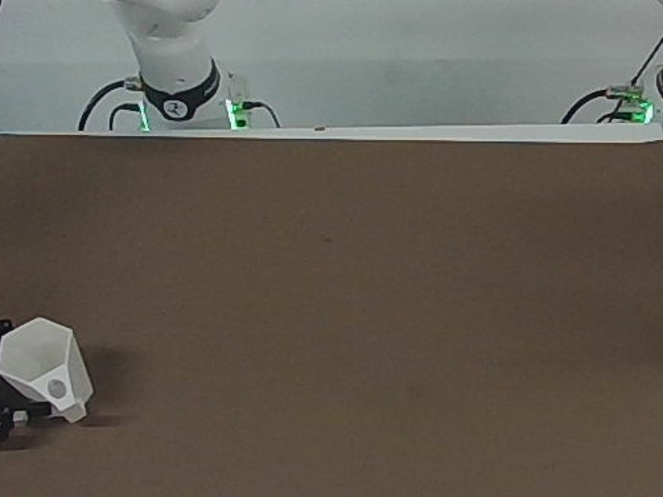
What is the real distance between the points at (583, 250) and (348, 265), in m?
0.325
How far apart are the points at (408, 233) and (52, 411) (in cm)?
50.3
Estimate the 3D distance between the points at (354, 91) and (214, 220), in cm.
90.7
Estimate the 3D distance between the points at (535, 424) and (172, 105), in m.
0.762
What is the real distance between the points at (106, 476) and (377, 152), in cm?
59.6
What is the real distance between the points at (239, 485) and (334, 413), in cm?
13.6
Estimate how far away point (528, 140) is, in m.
1.250
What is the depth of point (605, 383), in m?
1.002
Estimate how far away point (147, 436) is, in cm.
94.9
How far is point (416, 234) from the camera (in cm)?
113.6
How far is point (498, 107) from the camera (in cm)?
202.0
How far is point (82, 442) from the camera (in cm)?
94.1
